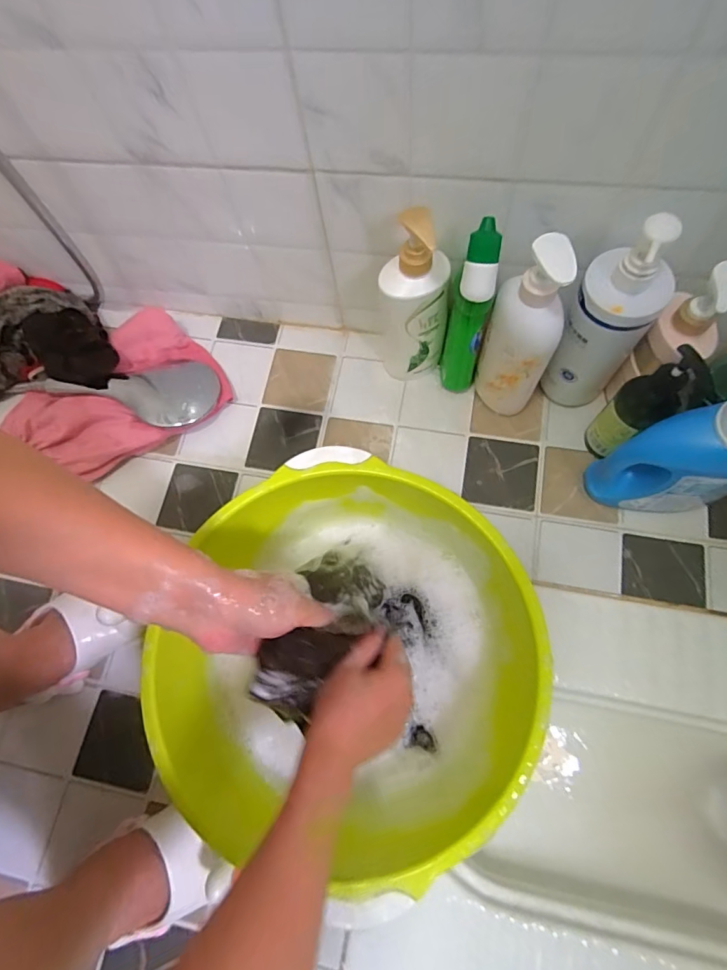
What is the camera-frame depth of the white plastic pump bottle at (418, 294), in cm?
56.5
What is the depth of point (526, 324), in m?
0.50
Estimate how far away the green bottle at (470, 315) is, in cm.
54.7
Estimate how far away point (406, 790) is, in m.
0.40
